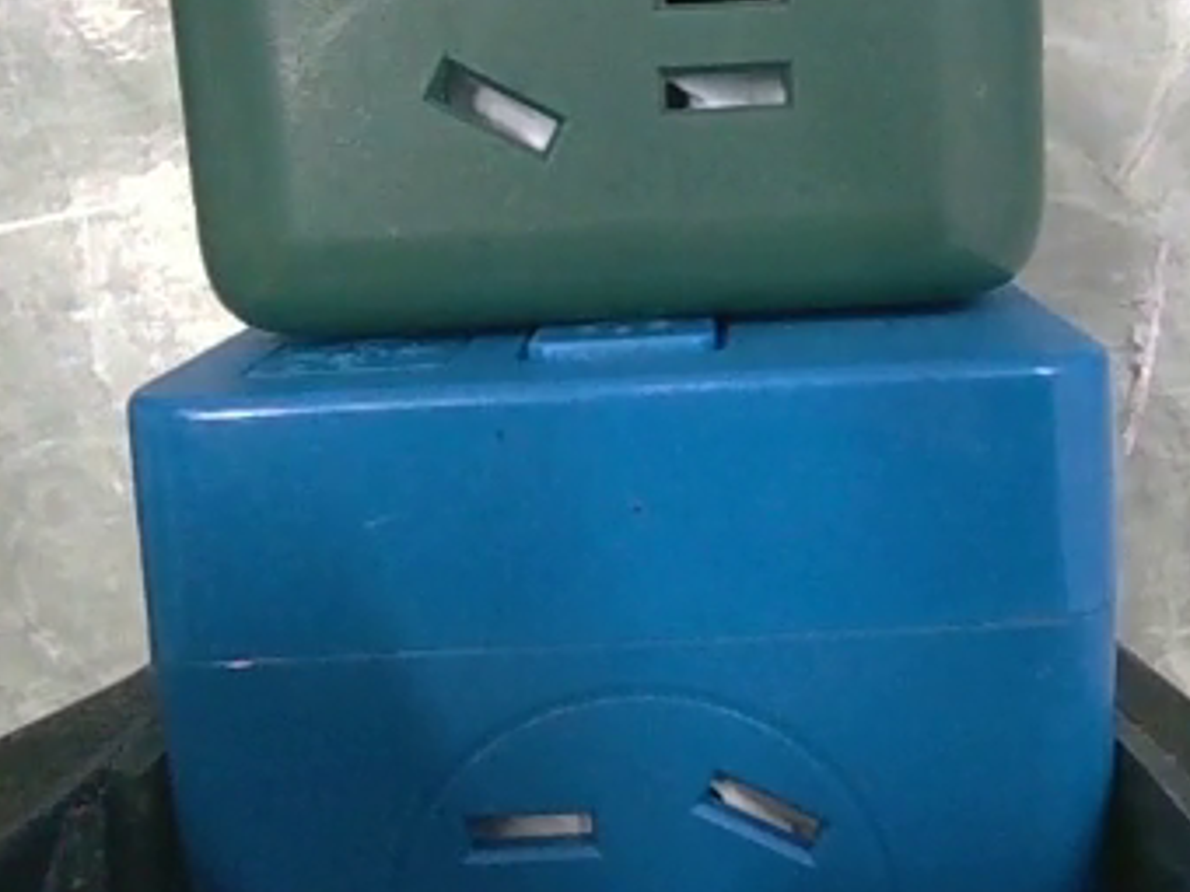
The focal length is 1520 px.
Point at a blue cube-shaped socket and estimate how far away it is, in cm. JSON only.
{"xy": [631, 599], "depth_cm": 8.9}
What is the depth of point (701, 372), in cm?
8.9
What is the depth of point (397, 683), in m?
0.090
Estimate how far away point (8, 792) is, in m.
0.089
